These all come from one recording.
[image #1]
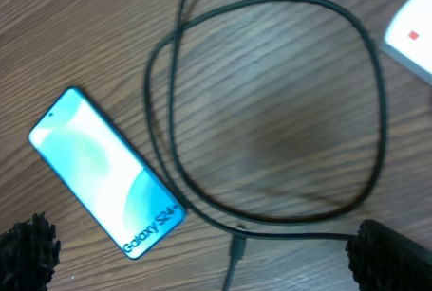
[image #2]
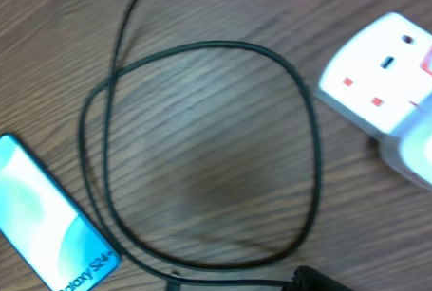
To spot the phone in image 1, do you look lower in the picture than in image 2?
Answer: no
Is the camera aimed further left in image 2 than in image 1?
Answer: no
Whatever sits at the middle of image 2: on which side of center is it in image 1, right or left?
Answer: right
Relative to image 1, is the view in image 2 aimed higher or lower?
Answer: higher
